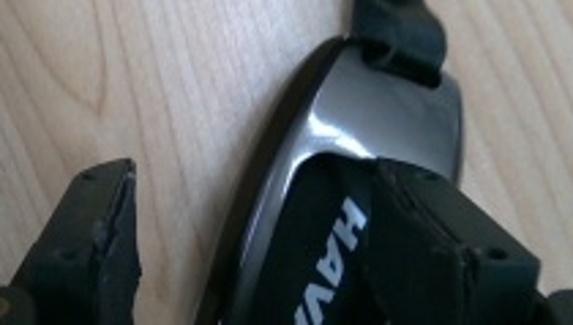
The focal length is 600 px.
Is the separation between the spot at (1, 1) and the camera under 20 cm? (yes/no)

Yes

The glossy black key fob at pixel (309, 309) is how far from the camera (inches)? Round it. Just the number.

5

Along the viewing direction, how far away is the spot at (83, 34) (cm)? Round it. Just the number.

12

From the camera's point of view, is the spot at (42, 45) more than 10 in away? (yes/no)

No

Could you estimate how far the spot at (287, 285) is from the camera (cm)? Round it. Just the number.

11

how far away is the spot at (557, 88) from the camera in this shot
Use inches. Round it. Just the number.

6

